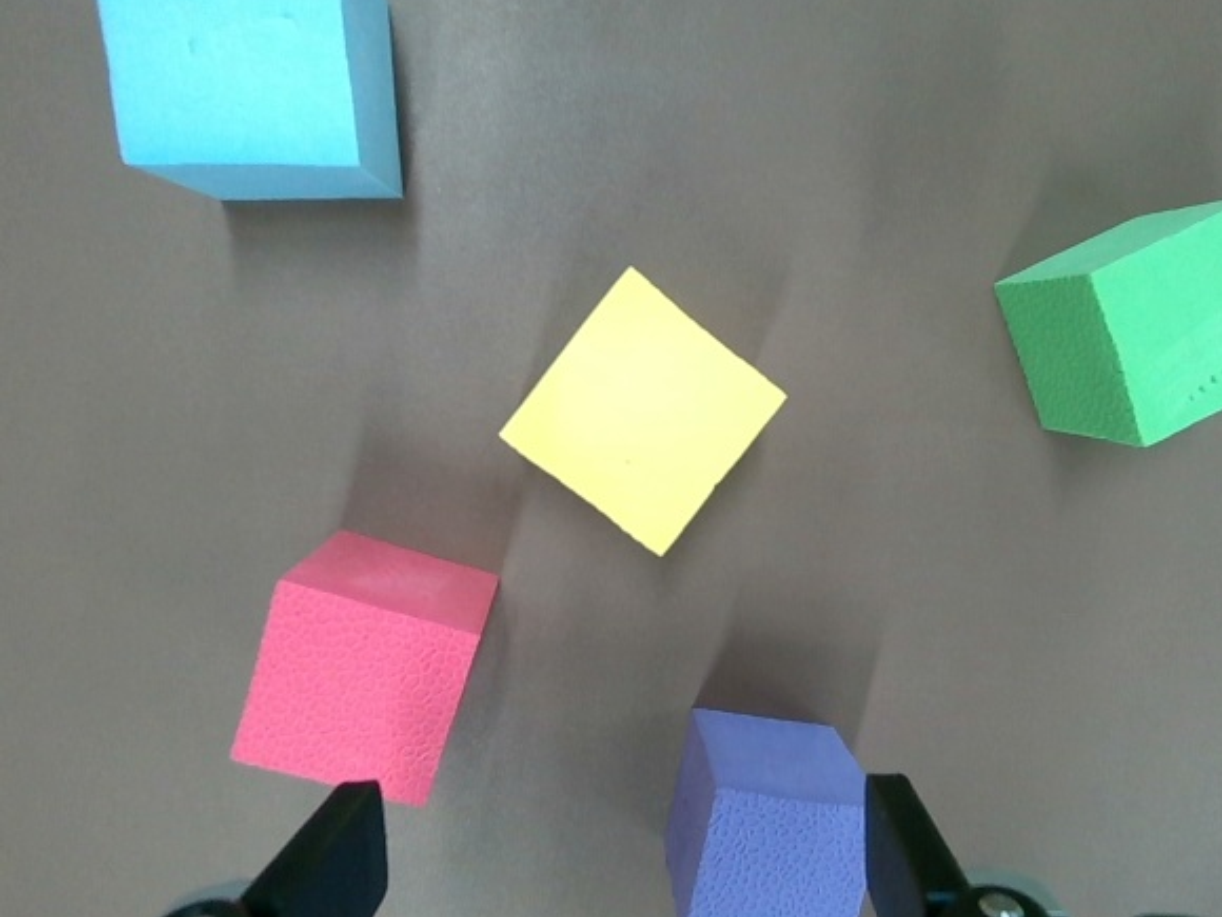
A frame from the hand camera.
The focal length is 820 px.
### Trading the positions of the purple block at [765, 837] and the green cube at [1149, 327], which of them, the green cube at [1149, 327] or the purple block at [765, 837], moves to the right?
the purple block

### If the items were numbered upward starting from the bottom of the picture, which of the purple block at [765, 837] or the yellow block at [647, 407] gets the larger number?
the yellow block

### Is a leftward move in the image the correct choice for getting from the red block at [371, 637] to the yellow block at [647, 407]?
no

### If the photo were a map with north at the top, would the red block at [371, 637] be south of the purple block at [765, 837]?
no

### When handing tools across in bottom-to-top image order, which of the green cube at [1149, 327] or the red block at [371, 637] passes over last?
the green cube

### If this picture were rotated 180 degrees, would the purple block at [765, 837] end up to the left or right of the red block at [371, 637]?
left

